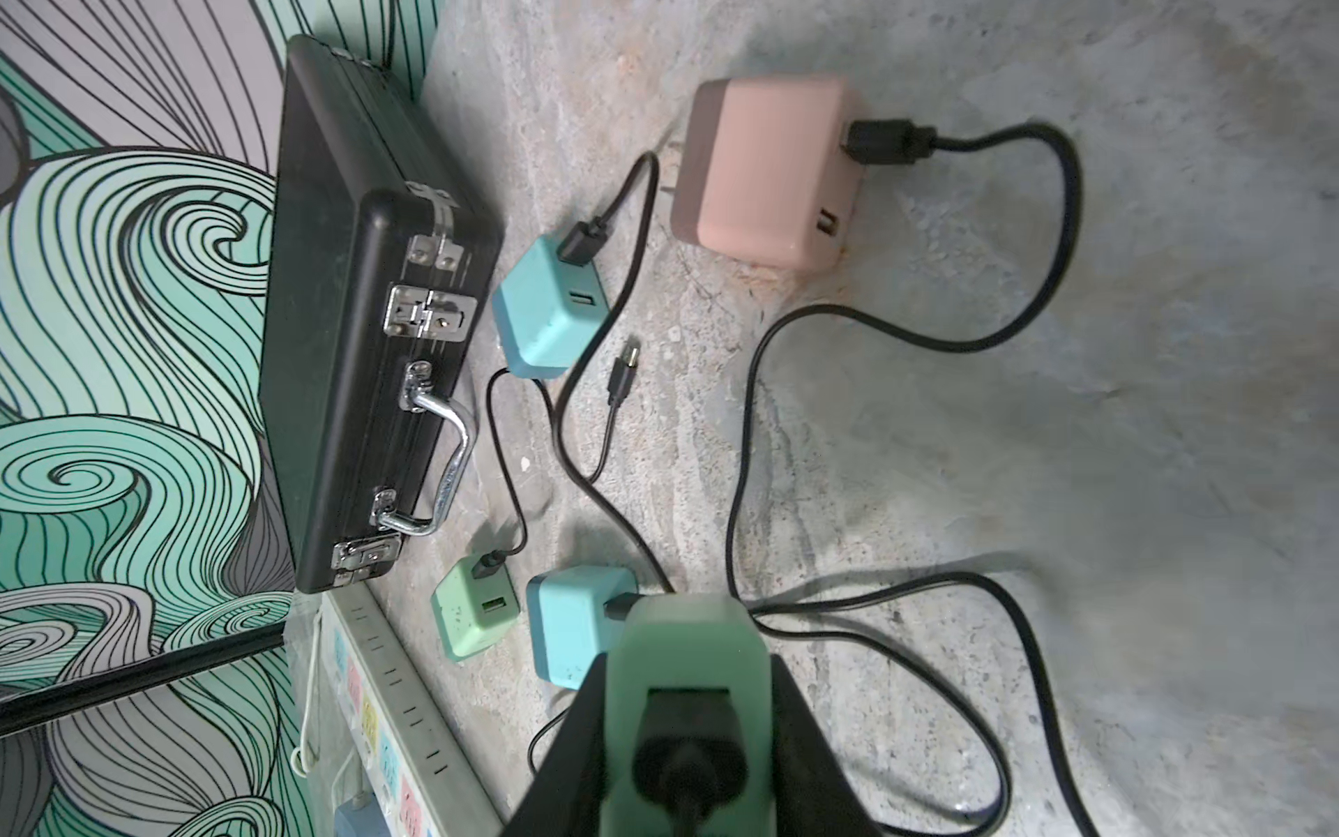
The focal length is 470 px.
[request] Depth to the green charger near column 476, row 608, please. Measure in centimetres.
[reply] Around 25 centimetres
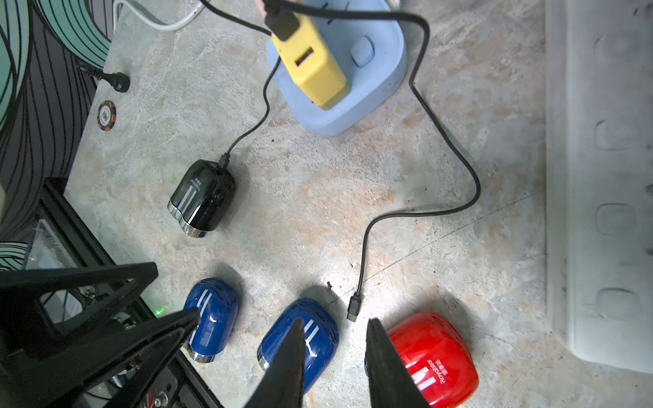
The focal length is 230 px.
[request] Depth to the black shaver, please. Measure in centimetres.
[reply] Around 22 centimetres
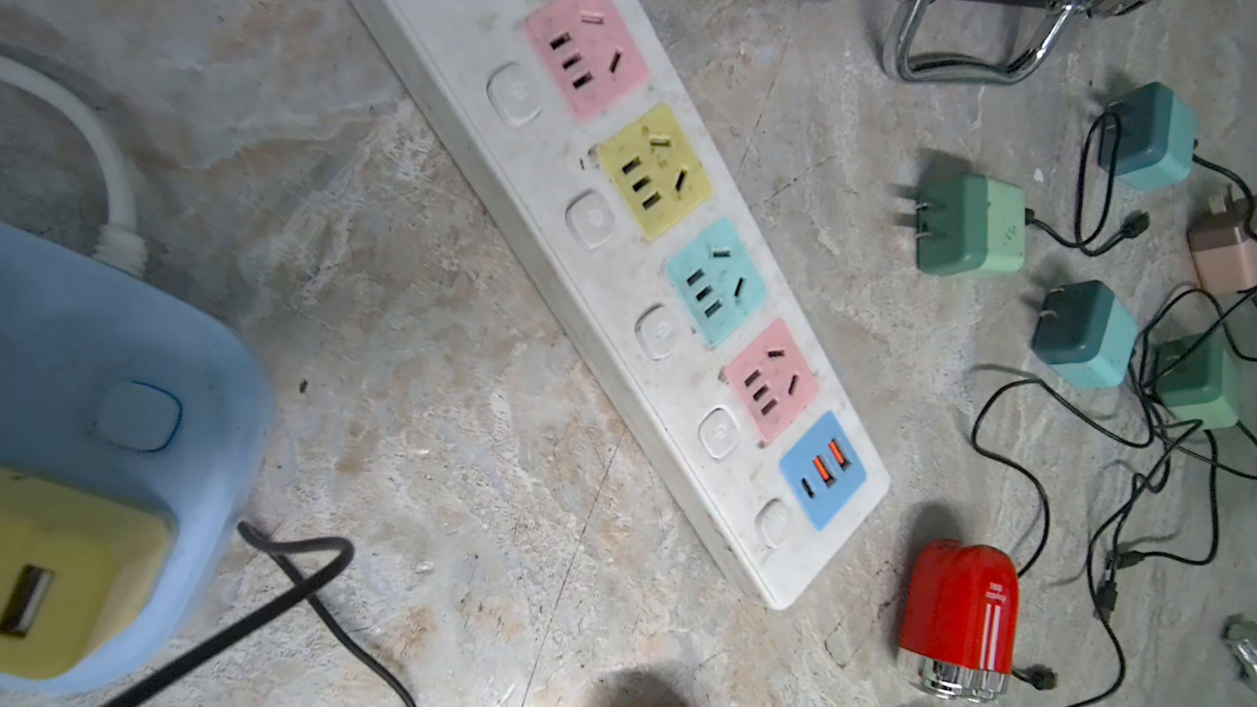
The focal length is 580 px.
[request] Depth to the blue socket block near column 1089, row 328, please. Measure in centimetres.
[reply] Around 31 centimetres
